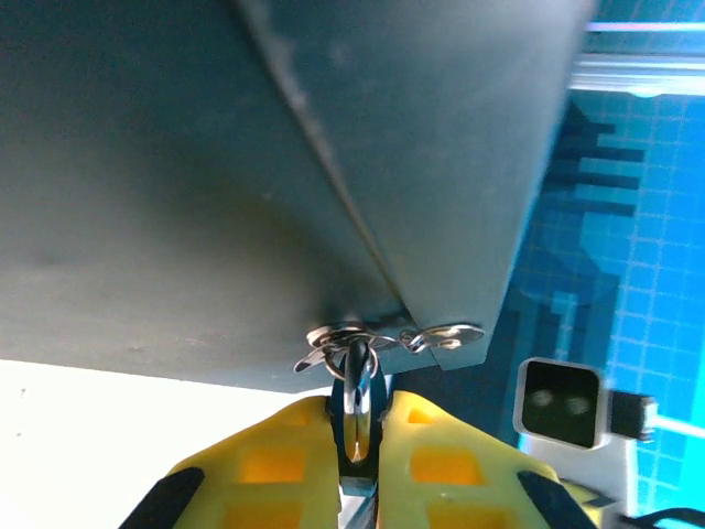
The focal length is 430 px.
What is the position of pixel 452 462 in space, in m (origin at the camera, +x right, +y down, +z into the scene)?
(0.016, 0.032, 0.068)

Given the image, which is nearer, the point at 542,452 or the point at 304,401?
the point at 304,401

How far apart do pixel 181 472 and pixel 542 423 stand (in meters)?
0.219

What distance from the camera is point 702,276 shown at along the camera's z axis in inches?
23.56

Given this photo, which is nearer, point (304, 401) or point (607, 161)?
point (304, 401)

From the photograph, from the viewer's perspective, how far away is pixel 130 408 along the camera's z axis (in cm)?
16.0

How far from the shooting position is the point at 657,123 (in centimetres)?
64.1

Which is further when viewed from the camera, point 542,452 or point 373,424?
point 542,452

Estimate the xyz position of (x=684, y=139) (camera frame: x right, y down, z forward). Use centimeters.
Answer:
(49.2, -18.4, 62.7)

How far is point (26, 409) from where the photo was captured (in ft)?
0.402

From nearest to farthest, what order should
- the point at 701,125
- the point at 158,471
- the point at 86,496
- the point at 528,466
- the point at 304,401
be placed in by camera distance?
the point at 528,466 < the point at 304,401 < the point at 86,496 < the point at 158,471 < the point at 701,125

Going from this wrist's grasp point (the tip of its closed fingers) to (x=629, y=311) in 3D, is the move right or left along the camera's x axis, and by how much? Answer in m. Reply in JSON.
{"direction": "right", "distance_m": 0.404}

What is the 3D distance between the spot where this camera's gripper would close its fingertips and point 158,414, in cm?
11.9

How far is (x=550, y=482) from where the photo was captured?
59 millimetres

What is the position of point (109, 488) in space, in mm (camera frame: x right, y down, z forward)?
(-90, 83, 157)

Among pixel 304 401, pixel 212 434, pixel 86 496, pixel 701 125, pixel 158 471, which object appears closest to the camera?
pixel 304 401

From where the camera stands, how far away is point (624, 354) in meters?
0.616

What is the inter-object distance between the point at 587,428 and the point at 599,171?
56.0 cm

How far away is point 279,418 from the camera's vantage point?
0.258 ft

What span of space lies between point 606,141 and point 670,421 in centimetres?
41.7

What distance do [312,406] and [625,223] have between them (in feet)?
2.297

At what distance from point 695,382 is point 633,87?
1.444 feet

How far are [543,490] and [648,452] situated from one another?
2.292 ft

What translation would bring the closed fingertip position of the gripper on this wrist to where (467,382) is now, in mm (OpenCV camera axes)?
(182, 155, 586)

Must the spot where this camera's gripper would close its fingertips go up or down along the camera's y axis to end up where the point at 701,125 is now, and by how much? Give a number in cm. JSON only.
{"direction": "up", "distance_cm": 23.8}

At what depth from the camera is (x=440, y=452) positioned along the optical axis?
2.71 inches

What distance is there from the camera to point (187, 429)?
0.195m
